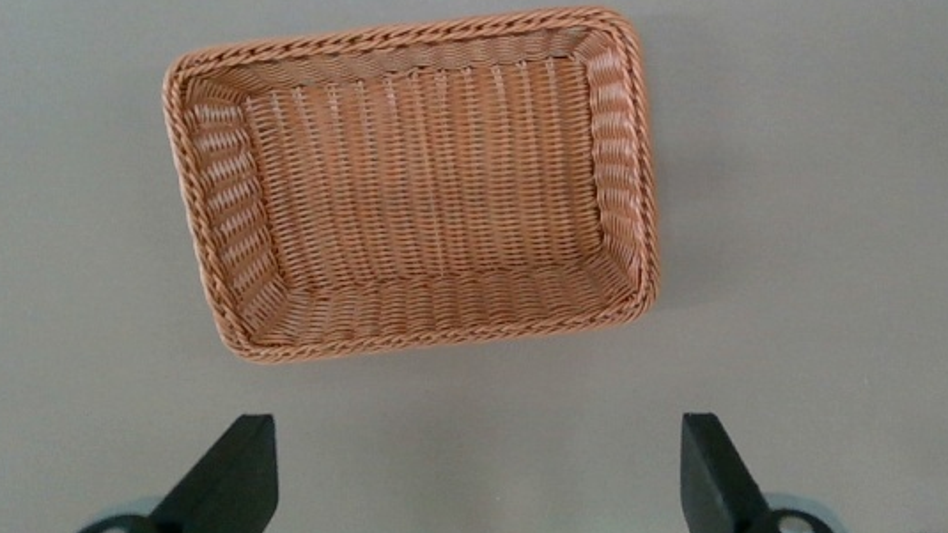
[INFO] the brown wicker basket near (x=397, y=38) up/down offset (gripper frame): up 12.6 centimetres
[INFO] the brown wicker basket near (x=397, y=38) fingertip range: 36.4 centimetres
